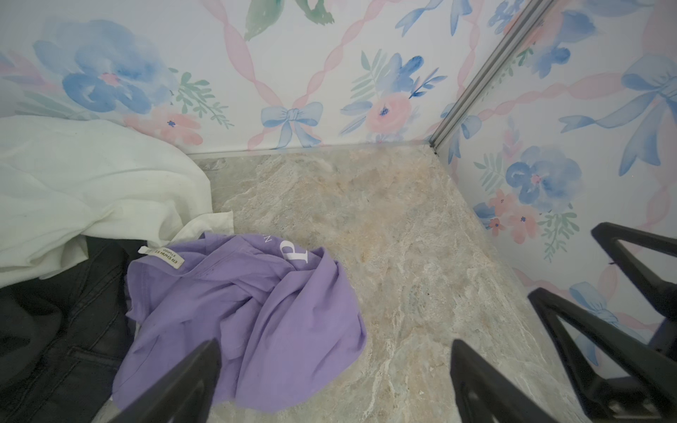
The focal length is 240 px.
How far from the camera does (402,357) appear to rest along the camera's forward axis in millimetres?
417

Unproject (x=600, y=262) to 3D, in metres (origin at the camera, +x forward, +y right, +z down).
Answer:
(0.499, 0.564, 0.090)

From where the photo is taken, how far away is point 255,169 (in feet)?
1.73

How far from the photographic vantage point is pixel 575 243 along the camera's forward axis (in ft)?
1.74

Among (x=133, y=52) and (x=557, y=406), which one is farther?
(x=557, y=406)

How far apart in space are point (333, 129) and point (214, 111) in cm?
28.0

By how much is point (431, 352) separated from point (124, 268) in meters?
0.51

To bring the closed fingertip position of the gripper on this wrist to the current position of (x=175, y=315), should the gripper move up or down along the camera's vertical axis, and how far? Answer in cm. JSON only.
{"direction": "down", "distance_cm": 6.1}

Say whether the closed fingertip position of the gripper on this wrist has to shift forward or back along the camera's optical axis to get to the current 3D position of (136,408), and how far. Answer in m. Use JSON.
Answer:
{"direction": "back", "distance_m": 0.032}

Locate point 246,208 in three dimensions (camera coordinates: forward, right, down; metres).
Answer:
(0.475, -0.175, -0.016)

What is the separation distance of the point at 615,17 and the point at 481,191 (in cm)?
39.3

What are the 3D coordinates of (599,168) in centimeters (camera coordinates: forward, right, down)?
(48.0, 54.1, -9.2)

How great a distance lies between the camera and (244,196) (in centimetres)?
48.6

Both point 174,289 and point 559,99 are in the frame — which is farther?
point 559,99

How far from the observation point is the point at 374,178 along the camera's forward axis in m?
0.62

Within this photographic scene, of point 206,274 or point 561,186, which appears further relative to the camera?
point 561,186

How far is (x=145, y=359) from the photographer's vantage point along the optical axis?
10.73 inches

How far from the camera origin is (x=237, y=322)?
34.2 centimetres

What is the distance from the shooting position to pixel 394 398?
0.38 m

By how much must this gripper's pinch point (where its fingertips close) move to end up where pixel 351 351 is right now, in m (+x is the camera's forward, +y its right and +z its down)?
(0.249, 0.026, 0.132)

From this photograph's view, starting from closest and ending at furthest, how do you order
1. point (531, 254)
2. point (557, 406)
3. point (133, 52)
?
point (133, 52) → point (557, 406) → point (531, 254)

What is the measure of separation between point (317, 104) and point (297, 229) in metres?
0.28

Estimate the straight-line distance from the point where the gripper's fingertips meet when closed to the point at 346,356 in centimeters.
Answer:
27.7

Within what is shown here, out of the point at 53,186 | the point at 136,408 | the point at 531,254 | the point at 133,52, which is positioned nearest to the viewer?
the point at 136,408

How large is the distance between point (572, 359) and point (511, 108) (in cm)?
63.9

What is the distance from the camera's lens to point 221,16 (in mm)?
356

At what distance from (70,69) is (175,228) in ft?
0.86
